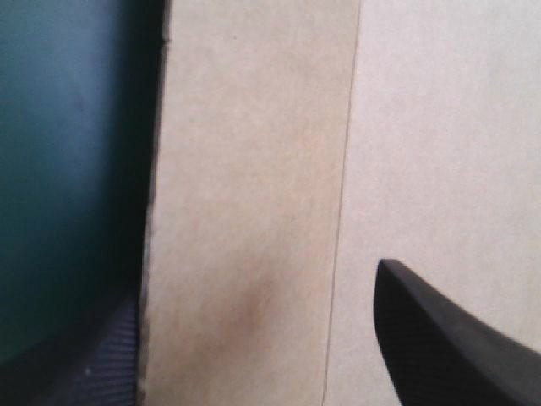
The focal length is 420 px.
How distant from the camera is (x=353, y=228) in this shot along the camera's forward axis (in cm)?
18.4

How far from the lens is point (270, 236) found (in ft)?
0.440

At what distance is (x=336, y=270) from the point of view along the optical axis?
0.180 metres

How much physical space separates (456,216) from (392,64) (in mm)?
85

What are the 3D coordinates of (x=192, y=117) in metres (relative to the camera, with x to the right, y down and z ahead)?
(-0.019, -0.017, 0.106)

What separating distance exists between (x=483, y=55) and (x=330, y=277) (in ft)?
0.455

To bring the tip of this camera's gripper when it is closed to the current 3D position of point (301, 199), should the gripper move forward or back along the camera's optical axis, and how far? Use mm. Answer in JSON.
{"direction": "forward", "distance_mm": 28}

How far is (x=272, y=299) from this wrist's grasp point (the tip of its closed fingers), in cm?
1.8

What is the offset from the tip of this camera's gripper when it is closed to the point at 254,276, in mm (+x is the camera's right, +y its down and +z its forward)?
(-6, -3, 9)

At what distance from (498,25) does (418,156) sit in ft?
0.277

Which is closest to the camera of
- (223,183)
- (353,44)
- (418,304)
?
(418,304)

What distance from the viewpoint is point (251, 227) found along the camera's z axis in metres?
0.126

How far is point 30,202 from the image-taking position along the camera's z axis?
0.413ft

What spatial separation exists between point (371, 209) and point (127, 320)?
0.125m

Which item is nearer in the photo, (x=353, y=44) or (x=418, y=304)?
(x=418, y=304)

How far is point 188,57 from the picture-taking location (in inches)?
4.10

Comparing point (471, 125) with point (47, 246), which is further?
point (471, 125)

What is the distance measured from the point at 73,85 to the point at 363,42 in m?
0.115

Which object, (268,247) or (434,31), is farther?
(434,31)

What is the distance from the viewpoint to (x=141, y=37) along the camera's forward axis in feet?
0.447

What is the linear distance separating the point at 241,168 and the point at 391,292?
0.052 metres

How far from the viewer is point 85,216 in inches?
5.24

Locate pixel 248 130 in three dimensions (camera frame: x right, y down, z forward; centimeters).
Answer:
(-0.6, -1.5, 12.3)

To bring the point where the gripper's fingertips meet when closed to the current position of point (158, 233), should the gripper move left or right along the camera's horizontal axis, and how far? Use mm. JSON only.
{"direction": "left", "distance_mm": 28}

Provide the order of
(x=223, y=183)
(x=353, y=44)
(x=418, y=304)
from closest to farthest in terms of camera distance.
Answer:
1. (x=418, y=304)
2. (x=223, y=183)
3. (x=353, y=44)

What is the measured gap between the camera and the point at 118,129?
0.445 ft

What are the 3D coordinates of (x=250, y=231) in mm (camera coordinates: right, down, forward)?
(-5, 15, 126)
